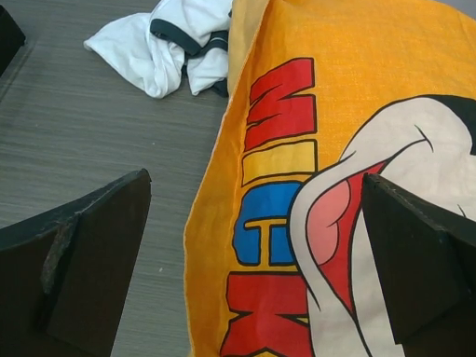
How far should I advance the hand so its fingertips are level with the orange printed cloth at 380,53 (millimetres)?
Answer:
175 mm in the pointing direction.
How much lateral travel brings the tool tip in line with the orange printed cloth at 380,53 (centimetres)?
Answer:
Probably 11 cm to the right.
